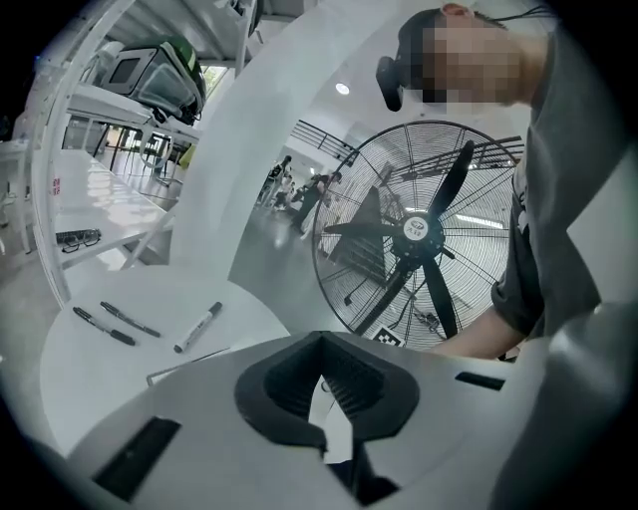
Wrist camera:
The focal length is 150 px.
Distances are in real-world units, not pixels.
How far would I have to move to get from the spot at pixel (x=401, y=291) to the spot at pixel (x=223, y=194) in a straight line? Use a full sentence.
The 3D distance between the spot at pixel (x=401, y=291) and the spot at pixel (x=223, y=194) comes to 686 mm.

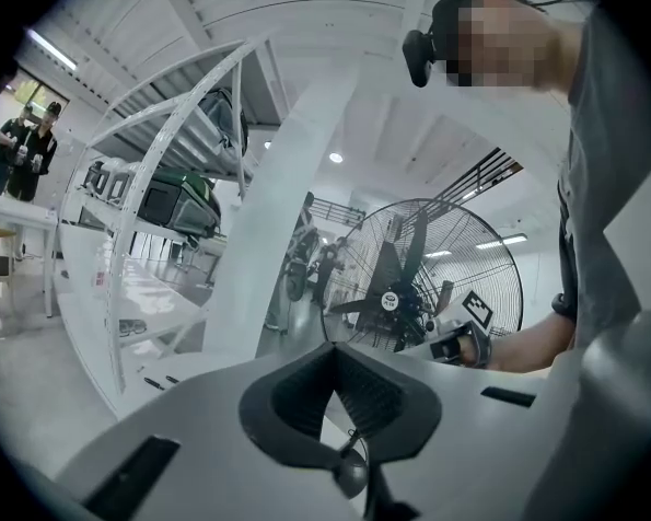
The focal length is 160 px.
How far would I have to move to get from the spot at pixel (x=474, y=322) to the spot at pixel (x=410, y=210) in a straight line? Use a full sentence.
The 3D distance between the spot at pixel (x=474, y=322) and the spot at pixel (x=410, y=210) comes to 517 mm.

